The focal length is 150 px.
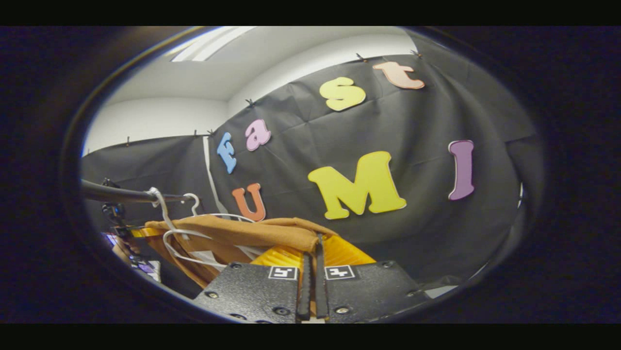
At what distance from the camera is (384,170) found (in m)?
0.52

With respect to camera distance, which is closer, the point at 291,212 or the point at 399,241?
the point at 399,241

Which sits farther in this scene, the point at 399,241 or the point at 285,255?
the point at 399,241

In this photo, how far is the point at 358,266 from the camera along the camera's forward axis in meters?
0.07

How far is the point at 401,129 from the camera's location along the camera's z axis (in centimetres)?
42.7

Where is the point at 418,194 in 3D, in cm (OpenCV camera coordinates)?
(42.7, 3.5, 45.6)

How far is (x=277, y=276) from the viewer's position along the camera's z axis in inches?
2.49

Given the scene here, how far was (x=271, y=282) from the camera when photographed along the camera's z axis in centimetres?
5.8

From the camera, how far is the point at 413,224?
1.609 ft

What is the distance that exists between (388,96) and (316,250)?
2.118 feet

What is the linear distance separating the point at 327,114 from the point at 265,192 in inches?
23.19

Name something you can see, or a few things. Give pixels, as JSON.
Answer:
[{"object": "clothed hanger", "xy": [182, 240]}, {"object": "garment", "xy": [253, 233]}, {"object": "rail", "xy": [116, 195]}]

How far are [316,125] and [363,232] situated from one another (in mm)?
594

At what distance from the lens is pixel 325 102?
55.7 cm

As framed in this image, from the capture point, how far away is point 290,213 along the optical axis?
786mm

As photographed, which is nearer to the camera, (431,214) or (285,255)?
(285,255)

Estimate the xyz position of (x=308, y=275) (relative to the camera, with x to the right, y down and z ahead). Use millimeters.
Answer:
(-1, 62, 74)

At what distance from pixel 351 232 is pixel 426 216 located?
1.217ft
